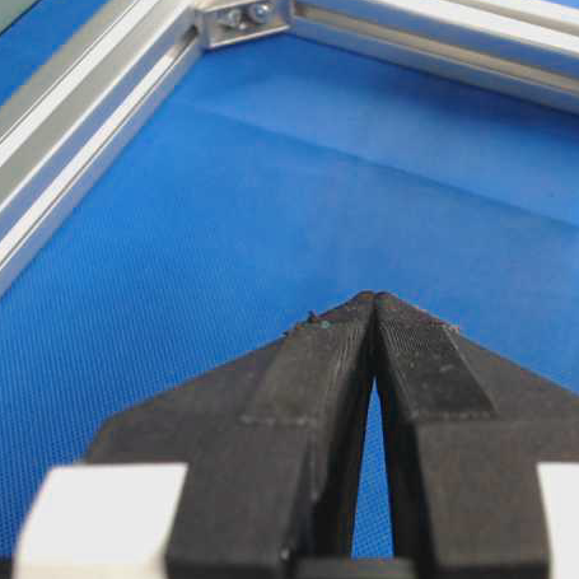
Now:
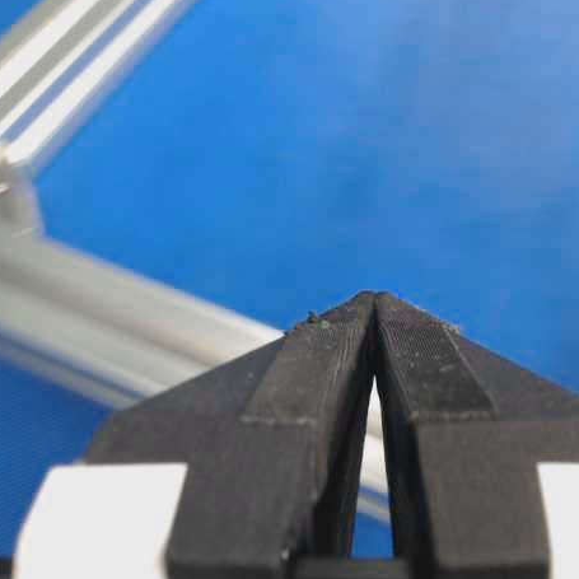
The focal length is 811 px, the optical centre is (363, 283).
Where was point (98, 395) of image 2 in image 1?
out of view
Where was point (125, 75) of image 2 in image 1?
out of view
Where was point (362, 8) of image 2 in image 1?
[257, 257]
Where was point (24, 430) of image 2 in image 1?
out of view
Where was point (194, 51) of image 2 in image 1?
[29, 337]
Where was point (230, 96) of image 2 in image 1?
[72, 409]
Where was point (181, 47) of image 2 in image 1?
[12, 331]
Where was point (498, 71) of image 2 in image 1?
hidden
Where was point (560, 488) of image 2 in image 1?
on the gripper
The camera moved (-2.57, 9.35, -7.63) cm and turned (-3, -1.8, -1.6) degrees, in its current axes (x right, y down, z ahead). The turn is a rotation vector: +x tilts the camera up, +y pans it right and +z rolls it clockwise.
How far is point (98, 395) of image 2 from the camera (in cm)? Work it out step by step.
In image 1: out of view, so can't triangulate
Estimated depth ≈ 23.5 cm
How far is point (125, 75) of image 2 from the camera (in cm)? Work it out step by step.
In image 1: out of view, so can't triangulate
Estimated depth ≈ 31.3 cm
